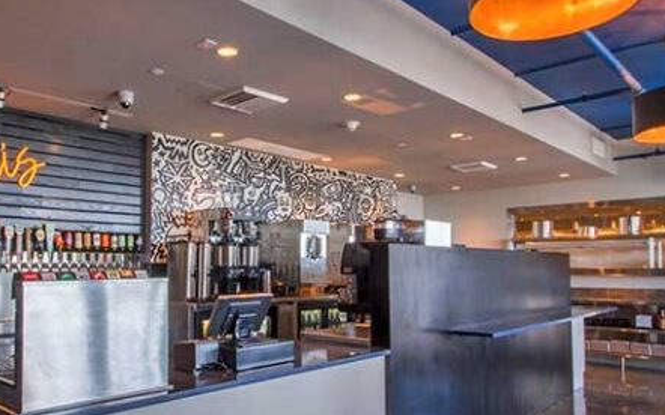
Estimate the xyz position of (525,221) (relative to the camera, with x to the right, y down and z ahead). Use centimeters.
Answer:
(362, 30, 1064)

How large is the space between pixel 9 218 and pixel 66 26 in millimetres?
2396

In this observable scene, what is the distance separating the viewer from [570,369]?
6.80m

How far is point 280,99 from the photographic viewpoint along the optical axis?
4.91 meters

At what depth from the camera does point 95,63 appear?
4.10 meters

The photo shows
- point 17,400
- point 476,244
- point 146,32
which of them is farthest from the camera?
point 476,244

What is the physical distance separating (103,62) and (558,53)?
13.4 ft

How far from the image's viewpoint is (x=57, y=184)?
538 cm

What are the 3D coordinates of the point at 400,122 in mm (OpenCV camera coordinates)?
(684, -851, 5778)

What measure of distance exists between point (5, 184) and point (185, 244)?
1.86 meters

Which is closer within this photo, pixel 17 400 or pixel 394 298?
pixel 17 400

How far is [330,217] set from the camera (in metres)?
8.57

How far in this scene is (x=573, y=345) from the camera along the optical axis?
7021mm

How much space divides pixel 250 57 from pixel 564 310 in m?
4.81

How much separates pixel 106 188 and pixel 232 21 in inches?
122

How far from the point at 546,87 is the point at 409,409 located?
4.20m

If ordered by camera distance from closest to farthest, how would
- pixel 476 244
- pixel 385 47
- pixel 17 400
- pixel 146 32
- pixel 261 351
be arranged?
pixel 17 400 < pixel 261 351 < pixel 146 32 < pixel 385 47 < pixel 476 244

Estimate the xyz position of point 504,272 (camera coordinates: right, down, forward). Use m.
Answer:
(1.68, 0.66, 5.50)

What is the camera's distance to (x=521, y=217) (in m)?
10.7

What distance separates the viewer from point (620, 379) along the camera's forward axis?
25.2ft

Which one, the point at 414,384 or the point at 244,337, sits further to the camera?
the point at 414,384

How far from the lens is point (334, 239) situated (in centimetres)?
783

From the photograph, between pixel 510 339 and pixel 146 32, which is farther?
pixel 510 339
